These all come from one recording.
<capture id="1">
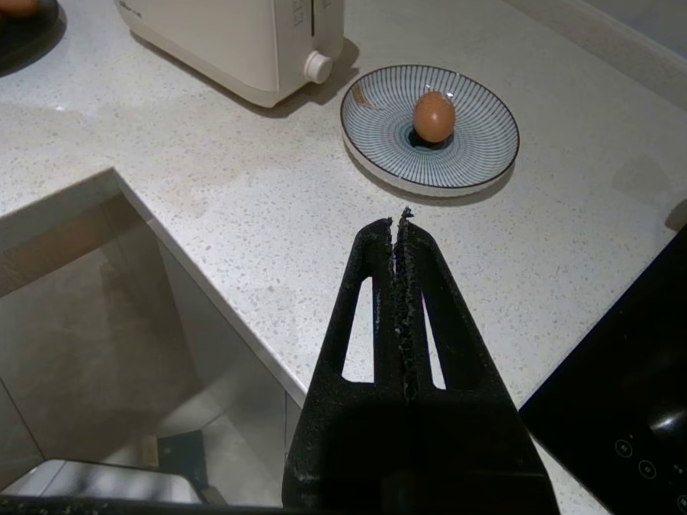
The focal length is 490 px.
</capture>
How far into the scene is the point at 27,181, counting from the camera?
about 17.2 in
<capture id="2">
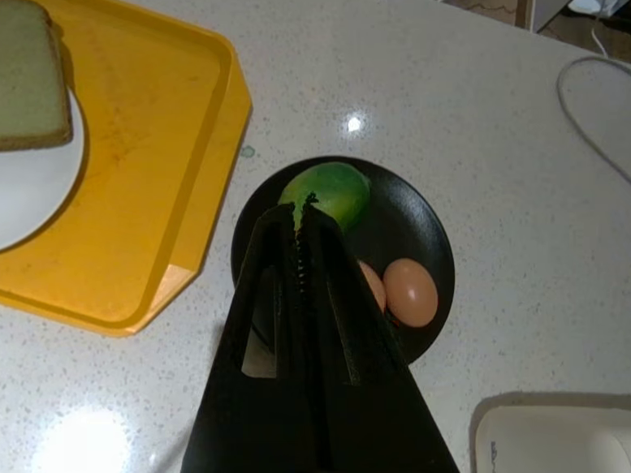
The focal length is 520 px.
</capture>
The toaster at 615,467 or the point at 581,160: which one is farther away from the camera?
the point at 581,160
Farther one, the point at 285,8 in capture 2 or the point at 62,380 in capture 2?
the point at 285,8 in capture 2
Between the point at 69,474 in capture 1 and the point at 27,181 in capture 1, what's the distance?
about 24.3 in
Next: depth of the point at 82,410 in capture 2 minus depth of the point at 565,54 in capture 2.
about -9.3 in
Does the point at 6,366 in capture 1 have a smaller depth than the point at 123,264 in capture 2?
no
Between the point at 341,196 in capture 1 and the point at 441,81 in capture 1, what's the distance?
about 7.5 in
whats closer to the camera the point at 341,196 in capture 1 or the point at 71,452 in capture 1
the point at 341,196 in capture 1
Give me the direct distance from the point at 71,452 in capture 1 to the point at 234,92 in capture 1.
about 38.5 in
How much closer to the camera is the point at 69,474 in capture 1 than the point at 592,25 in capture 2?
39.0 in
